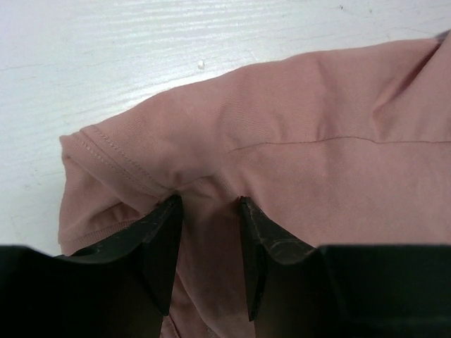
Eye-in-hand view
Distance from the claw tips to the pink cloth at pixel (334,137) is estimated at three inches.
